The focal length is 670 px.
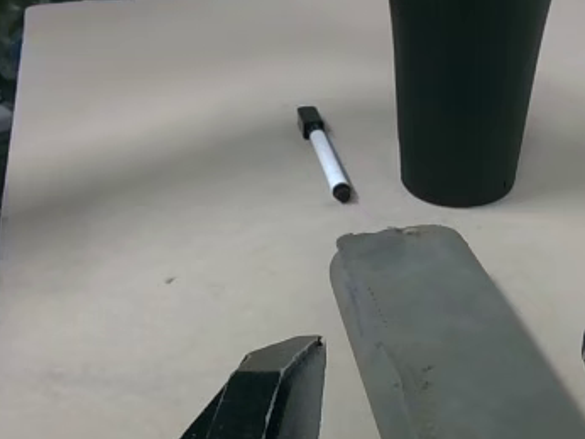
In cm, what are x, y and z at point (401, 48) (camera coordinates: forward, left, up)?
(29.0, -4.7, 7.3)

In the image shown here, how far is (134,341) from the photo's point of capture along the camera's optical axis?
248 mm

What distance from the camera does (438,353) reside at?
7.41 inches

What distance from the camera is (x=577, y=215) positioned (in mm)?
296

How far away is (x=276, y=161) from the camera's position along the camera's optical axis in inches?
14.32

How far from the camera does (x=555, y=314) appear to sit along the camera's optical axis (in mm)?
241

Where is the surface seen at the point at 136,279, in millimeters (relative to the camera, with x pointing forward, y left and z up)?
(281, 63, -25)

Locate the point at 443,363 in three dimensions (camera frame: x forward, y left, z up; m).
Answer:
(0.184, -0.043, -0.041)

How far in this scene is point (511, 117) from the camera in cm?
28.9

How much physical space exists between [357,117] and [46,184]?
0.574 ft

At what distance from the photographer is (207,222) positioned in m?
0.315

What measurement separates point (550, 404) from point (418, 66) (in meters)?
0.164

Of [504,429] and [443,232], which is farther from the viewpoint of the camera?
[443,232]

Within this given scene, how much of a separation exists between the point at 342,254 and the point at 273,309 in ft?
0.124

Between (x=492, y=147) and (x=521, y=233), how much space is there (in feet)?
0.133

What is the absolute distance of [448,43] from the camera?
0.884ft

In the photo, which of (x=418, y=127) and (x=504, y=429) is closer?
(x=504, y=429)

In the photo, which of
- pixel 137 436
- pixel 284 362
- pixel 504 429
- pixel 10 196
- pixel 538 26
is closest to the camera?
pixel 284 362

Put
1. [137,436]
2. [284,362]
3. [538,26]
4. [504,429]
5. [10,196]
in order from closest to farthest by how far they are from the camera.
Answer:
[284,362], [504,429], [137,436], [538,26], [10,196]

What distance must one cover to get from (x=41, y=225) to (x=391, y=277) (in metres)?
0.181

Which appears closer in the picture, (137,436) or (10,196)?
(137,436)

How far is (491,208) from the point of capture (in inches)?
12.08

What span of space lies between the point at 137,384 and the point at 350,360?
7.2 centimetres
